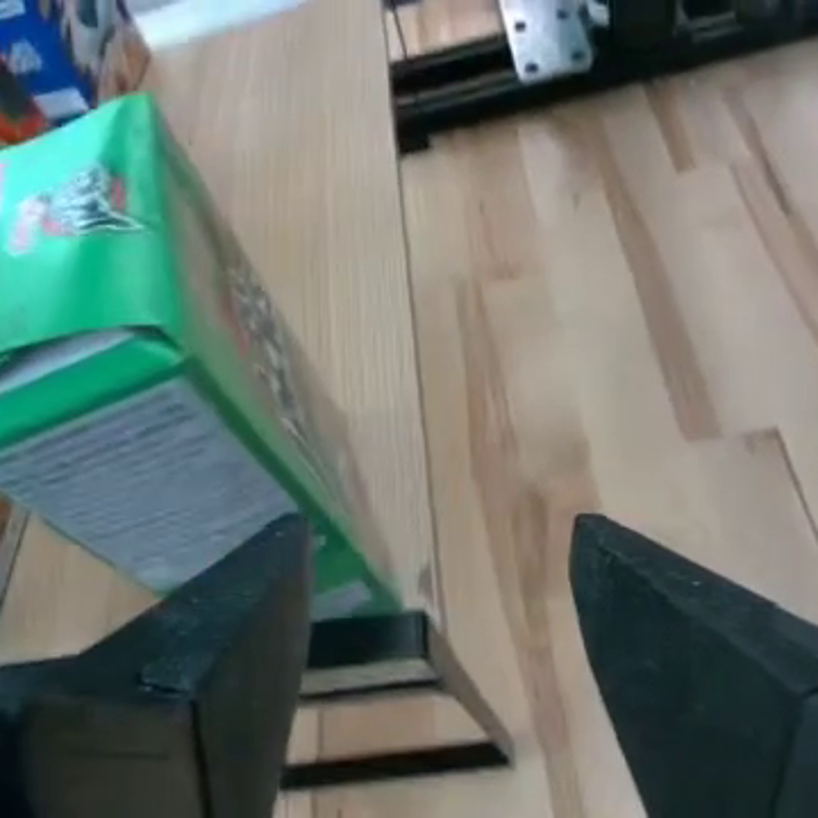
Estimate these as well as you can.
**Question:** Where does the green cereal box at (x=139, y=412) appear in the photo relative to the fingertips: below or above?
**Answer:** above

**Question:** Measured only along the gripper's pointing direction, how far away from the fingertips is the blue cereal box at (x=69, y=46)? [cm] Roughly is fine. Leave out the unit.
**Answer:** 27

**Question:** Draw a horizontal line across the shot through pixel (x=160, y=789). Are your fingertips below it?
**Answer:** no

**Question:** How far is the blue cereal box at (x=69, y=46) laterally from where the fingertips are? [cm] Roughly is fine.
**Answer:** left: 15

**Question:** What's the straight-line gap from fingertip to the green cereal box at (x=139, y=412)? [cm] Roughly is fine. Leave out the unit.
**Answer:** 5

